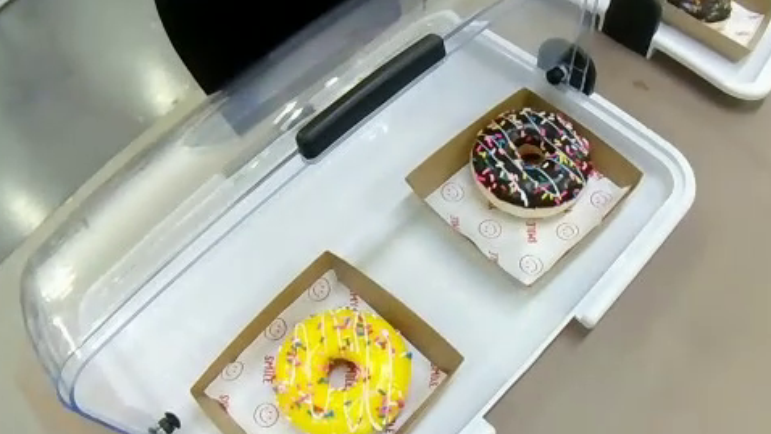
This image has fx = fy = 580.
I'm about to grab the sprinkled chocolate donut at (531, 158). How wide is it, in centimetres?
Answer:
Best guess: 9.2 cm.
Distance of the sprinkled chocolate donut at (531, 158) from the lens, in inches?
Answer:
17.8 in from the camera.
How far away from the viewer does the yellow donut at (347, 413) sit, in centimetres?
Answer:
It's roughly 36.8 cm from the lens.
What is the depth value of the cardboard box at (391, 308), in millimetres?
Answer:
Somewhere near 409 mm.
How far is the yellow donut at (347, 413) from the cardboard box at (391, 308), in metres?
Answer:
It comes to 0.082 m.
